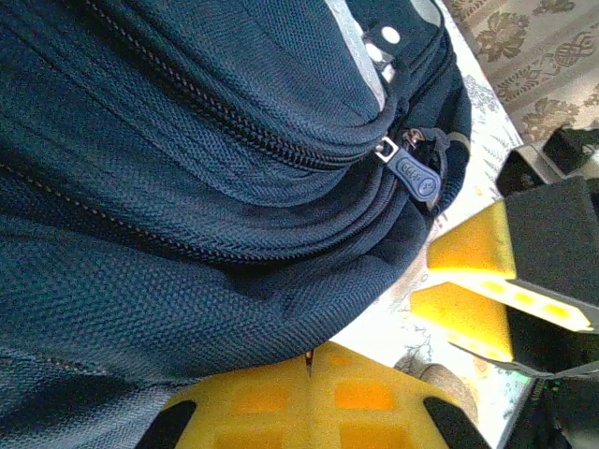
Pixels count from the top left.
Input: If I'm looking through this camera, how far away is the spot at (504, 328)?
A) 0.211 m
B) 0.105 m
C) 0.422 m
D) 0.053 m
Output: A)
Input: The spot at (526, 100) vs the spot at (213, 319): is the first one farther from the camera?
A) No
B) Yes
Output: B)
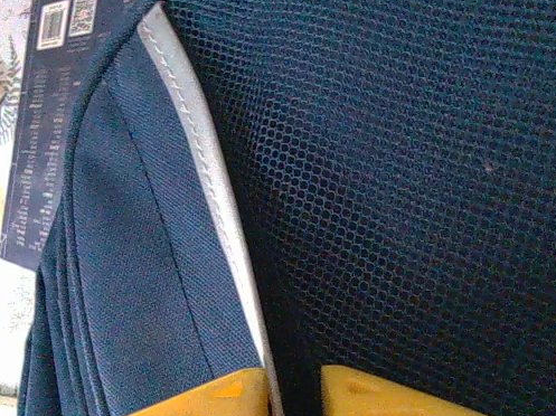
Input: If I'm looking through this camera, how far away is the spot at (142, 49)?
A) 0.078 m
B) 0.115 m
Output: B)
Input: The spot at (341, 114) vs the spot at (49, 313): is the first one farther from the camera?
A) No
B) Yes
Output: A)
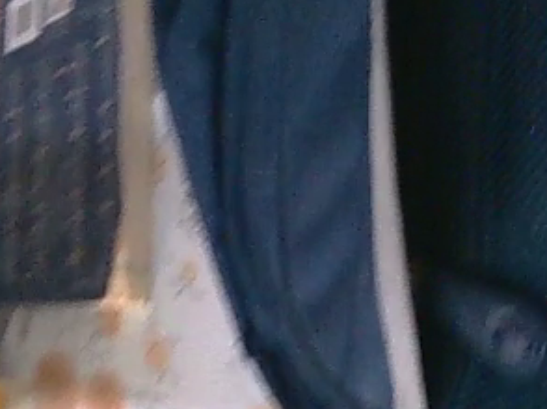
Input: If I'm looking through this camera, how far away is the spot at (531, 36)?
A) 0.148 m
B) 0.098 m
Output: A)
Input: The spot at (252, 114) vs the spot at (138, 296): is the first one farther from the camera?
A) Yes
B) No
Output: B)
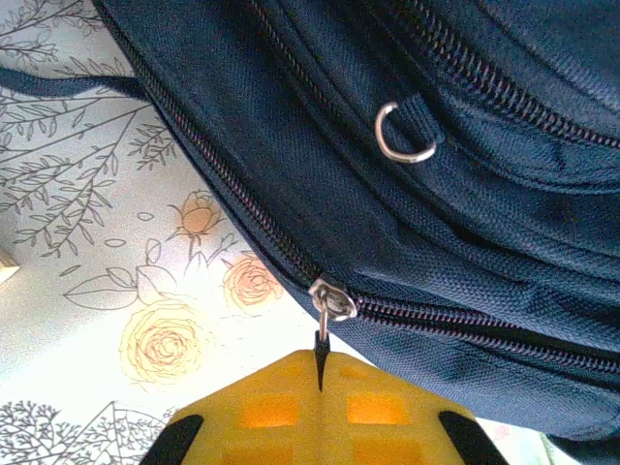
Input: If I'm looking through this camera, how far away is the spot at (46, 75)?
A) 0.679 m
B) 0.147 m
C) 1.457 m
D) 0.316 m
Output: B)
Input: The spot at (295, 29) vs the spot at (112, 139): is the first one farther from the camera?
A) Yes
B) No
Output: B)
